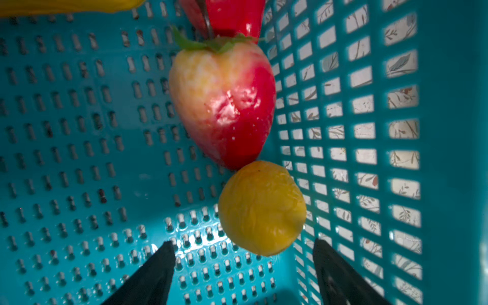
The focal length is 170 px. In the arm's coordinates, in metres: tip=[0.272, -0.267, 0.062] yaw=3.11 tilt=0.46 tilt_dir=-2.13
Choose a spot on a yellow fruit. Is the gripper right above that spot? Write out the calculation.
Yellow fruit: pixel (261, 201)
Where the gripper would land: (241, 247)
Offset right in the image ≈ 0.010 m
Offset up in the image ≈ 0.025 m
Image right, in the arm's axes = (cos(yaw), sin(yaw)) = (cos(3.11), sin(3.11)) = (-1.000, 0.032)
Image up, in the arm's axes = (-sin(yaw), cos(yaw)) = (-0.032, -1.000)
Move = offset right × image right + offset up × image up = 0.010 × (-1.000, 0.032) + 0.025 × (-0.032, -1.000) = (-0.011, -0.025) m
New position = tip + move = (0.272, -0.267) + (-0.011, -0.025) = (0.261, -0.292) m
Distance to move = √((-0.011)² + (-0.025)²) = 0.027 m
Lined up (within 0.02 m)? 0.027 ≥ 0.02, so no
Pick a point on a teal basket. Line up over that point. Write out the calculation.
Teal basket: pixel (110, 185)
Where the gripper would land: (241, 247)
Offset right in the image ≈ -0.081 m
Offset up in the image ≈ 0.027 m
Image right, in the arm's axes = (cos(yaw), sin(yaw)) = (cos(3.11), sin(3.11)) = (-1.000, 0.032)
Image up, in the arm's axes = (-sin(yaw), cos(yaw)) = (-0.032, -1.000)
Move = offset right × image right + offset up × image up = -0.081 × (-1.000, 0.032) + 0.027 × (-0.032, -1.000) = (0.080, -0.030) m
New position = tip + move = (0.272, -0.267) + (0.080, -0.030) = (0.352, -0.297) m
Distance to move = √(0.080² + (-0.030)²) = 0.085 m
Lined up before moving (within 0.02 m)? 0.085 ≥ 0.02, so no
